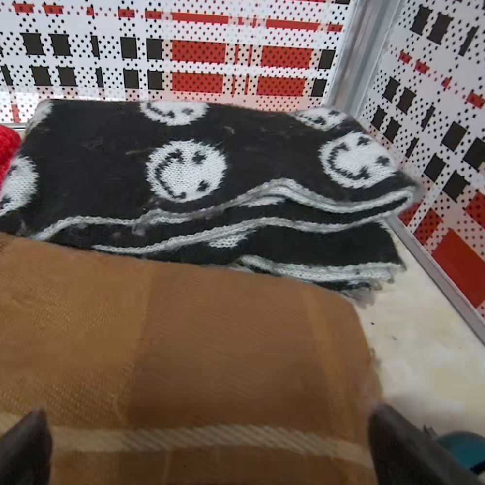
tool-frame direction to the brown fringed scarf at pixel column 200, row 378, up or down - down
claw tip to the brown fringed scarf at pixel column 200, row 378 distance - 53 millimeters
